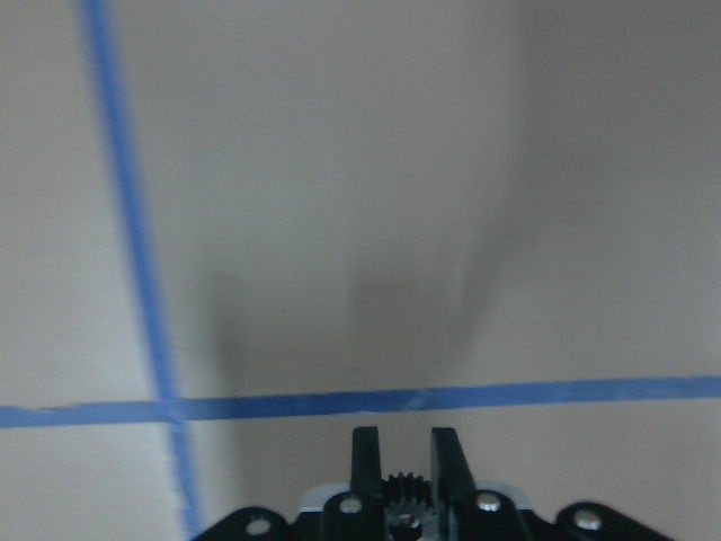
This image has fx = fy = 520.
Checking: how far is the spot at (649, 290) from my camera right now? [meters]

The depth is 0.195 m.

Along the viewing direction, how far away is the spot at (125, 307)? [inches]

Around 7.8 in.

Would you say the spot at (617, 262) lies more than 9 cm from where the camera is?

Yep

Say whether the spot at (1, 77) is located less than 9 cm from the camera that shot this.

Nope

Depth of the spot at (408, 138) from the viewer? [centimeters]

Roughly 18.4 cm from the viewpoint.

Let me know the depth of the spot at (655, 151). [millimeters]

It's roughly 185 mm from the lens.

